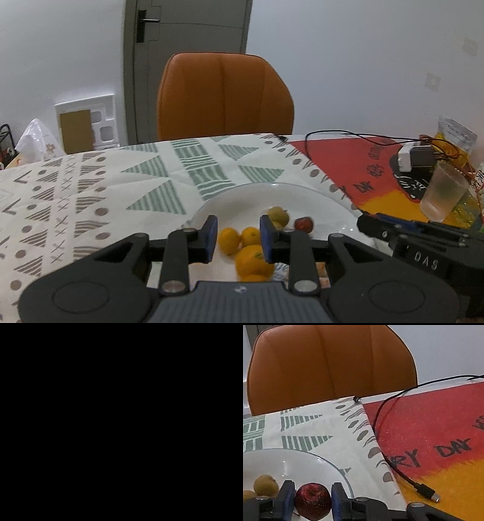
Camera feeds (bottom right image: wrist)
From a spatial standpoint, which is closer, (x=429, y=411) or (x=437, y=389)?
(x=429, y=411)

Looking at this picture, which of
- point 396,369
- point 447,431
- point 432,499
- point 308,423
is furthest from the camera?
point 396,369

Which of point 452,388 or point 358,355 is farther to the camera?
point 358,355

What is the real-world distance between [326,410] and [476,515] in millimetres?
315

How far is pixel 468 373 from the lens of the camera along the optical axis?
0.946 metres

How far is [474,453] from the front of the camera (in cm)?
30.1

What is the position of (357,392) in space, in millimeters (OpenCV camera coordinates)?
(-15, -92, 764)

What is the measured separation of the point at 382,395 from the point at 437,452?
8.43 inches

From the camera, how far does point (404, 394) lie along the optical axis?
496 mm

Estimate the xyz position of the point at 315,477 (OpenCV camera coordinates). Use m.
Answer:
(-0.046, 0.053, 0.242)

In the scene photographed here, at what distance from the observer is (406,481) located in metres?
0.265

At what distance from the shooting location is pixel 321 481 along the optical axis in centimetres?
23.5

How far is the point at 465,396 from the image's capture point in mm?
455

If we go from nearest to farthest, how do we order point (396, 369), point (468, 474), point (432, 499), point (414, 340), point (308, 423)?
point (432, 499) < point (468, 474) < point (308, 423) < point (396, 369) < point (414, 340)

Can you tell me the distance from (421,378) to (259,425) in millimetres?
1083

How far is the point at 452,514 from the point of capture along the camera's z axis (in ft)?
0.725

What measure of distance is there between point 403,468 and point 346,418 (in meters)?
0.139

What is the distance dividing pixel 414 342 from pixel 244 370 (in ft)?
3.549

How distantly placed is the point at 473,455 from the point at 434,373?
982 millimetres

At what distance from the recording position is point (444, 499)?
0.784ft

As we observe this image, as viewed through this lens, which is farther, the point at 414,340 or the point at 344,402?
the point at 414,340

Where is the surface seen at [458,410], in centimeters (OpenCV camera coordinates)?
(16.2, -2.2, 41.2)

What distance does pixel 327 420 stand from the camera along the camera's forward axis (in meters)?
0.414
